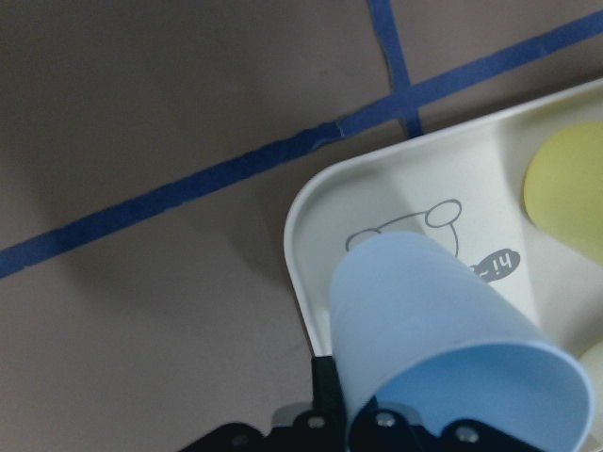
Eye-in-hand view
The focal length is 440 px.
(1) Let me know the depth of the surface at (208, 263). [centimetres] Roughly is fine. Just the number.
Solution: 18
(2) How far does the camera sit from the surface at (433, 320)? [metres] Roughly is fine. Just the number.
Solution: 0.13
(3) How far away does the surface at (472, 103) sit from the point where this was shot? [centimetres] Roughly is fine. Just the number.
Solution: 19
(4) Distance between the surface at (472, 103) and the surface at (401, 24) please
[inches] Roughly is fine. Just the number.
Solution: 2
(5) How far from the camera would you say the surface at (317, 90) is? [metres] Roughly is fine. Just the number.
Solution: 0.17
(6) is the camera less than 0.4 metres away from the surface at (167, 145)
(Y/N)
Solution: Y.
